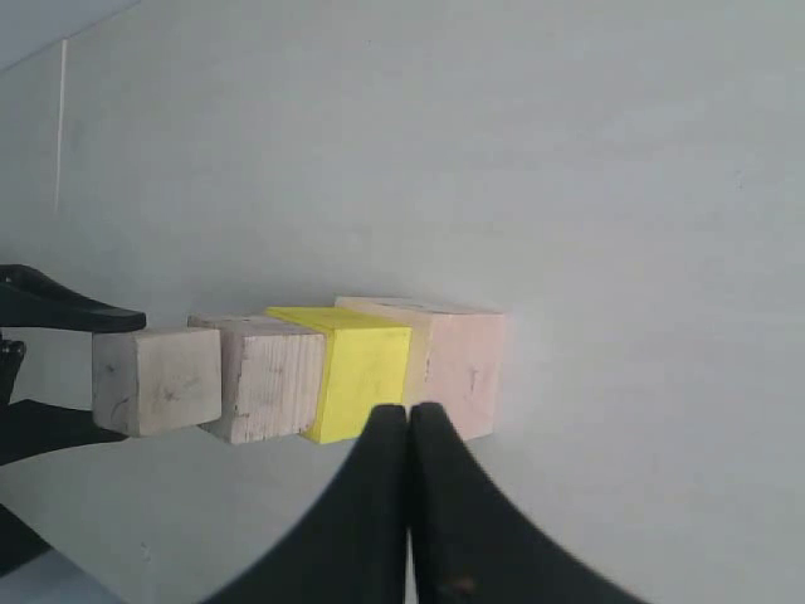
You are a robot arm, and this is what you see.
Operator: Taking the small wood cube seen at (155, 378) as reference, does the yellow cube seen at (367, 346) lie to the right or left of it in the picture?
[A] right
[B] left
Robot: [A]
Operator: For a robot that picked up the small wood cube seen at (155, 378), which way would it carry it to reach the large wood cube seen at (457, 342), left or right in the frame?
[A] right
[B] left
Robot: [A]
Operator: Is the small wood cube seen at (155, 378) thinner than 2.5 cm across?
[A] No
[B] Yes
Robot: [A]
